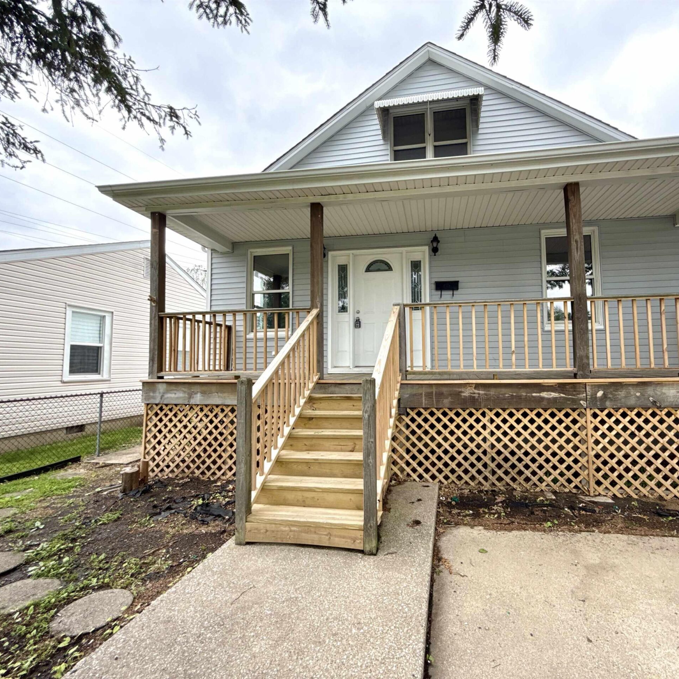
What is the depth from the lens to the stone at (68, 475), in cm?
501.7
